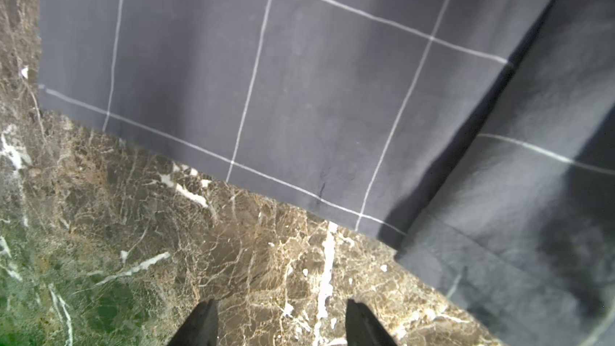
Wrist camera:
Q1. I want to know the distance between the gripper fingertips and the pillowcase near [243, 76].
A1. Approximately 11.6 cm.

